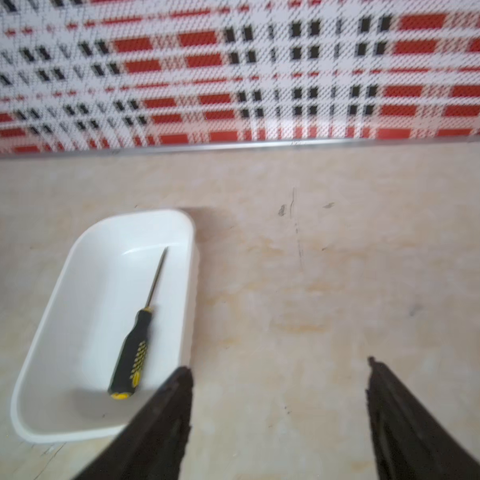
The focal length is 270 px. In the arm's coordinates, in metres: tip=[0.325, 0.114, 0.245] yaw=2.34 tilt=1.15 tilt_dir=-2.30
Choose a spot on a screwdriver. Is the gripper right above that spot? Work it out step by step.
Screwdriver: pixel (126, 377)
Going straight down, the gripper lands at: (307, 437)
Gap right in the image ≈ -0.200 m
Gap up in the image ≈ 0.054 m
Image right, in the arm's axes = (cos(yaw), sin(yaw)) = (cos(2.34), sin(2.34)) = (-0.696, 0.718)
Image up, in the arm's axes = (-sin(yaw), cos(yaw)) = (-0.718, -0.696)
Move = gap right × image right + gap up × image up = -0.200 × (-0.696, 0.718) + 0.054 × (-0.718, -0.696) = (0.100, -0.181) m
Target = tip + move = (0.325, 0.114) + (0.100, -0.181) = (0.425, -0.067) m
Length of the move = √(0.100² + (-0.181)²) = 0.207 m
Lined up (within 0.02 m)? 0.207 ≥ 0.02, so no
